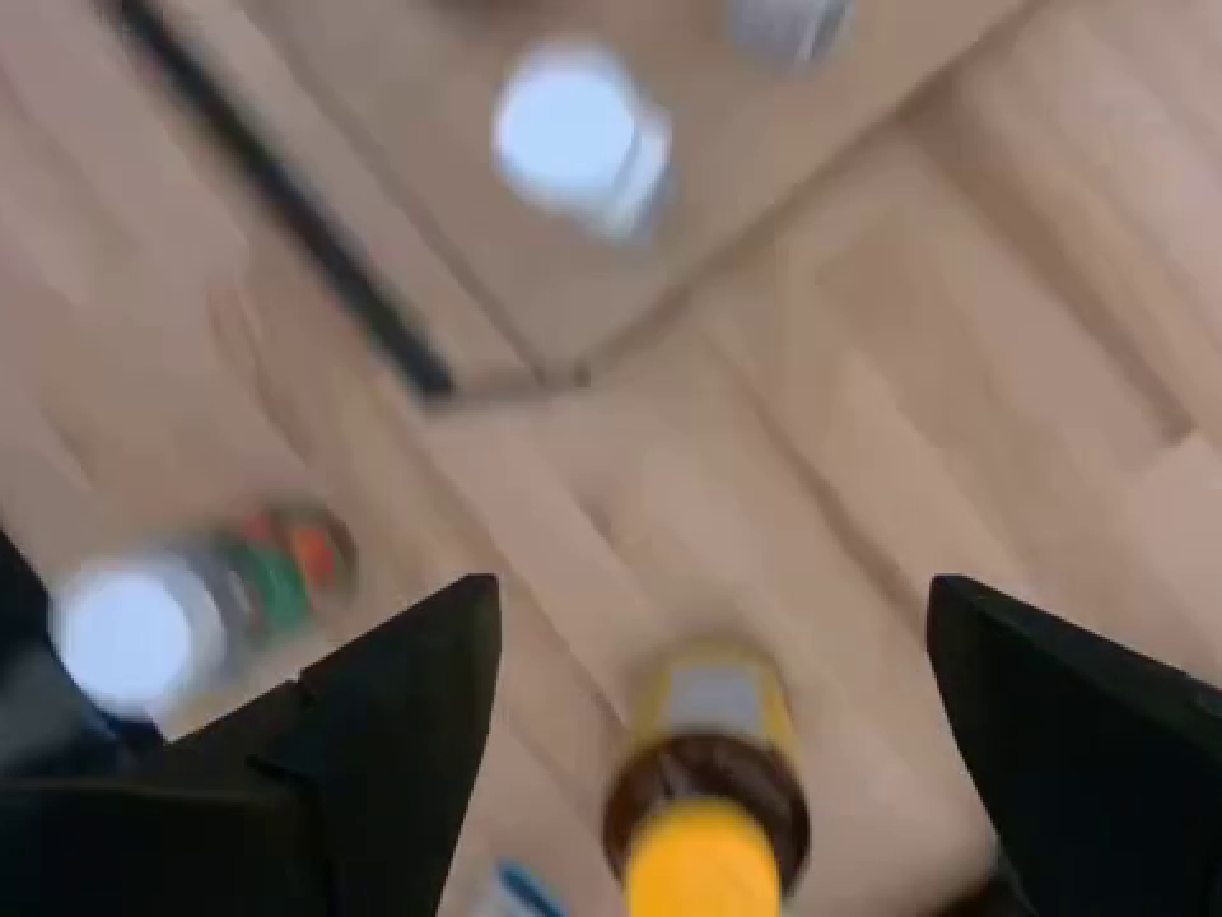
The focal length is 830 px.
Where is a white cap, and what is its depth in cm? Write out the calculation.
Location: (138, 638)
Opposite edges: (66, 670), (212, 597)
Size in pixels = sqrt((212 - 66)**2 + (670 - 597)**2) = 163 px
True size ~ 5.3 cm
Depth = focal length * true size / size in pixels = 830 * 5.3 / 163 = 27.0 cm
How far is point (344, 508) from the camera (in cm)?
38.7
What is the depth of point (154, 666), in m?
0.277
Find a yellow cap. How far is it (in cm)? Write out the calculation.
Location: (698, 874)
Opposite edges: (630, 858), (772, 858)
Size in pixels = 772 - 630 = 142 px
True size ~ 4.3 cm
Depth = focal length * true size / size in pixels = 830 * 4.3 / 142 = 25.1 cm
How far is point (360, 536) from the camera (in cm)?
38.8
